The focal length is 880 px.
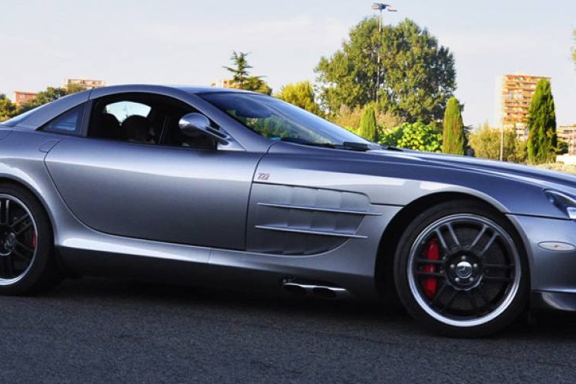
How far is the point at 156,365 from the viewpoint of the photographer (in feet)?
13.6

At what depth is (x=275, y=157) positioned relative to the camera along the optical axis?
201 inches

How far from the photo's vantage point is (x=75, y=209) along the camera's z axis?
5.66 metres

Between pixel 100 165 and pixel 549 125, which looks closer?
pixel 100 165

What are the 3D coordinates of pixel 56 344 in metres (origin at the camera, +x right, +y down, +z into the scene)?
(-1.17, 0.77, 4.57)

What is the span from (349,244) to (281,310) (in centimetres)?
89

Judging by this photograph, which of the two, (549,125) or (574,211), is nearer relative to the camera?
(574,211)

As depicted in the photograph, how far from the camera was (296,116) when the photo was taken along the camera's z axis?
584cm

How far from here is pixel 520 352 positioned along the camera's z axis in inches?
173

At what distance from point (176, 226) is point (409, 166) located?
1.45 metres

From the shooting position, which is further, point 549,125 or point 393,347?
point 549,125

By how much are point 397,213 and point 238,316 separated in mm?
1206

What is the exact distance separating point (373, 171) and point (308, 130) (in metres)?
0.84

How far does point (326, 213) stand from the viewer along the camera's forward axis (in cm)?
489

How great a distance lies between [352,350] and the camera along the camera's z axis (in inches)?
175

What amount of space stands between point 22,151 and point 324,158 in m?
2.13

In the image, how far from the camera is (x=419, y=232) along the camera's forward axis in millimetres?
4719

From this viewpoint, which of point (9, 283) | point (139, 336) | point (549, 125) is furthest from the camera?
point (549, 125)

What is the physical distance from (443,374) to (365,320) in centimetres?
123

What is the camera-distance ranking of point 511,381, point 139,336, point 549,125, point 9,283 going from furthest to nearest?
point 549,125 → point 9,283 → point 139,336 → point 511,381

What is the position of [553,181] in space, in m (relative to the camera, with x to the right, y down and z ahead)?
(1.46, -0.05, 4.77)

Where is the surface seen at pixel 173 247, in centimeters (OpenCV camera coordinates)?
(-68, 33, 532)

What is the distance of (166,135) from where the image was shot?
557 centimetres
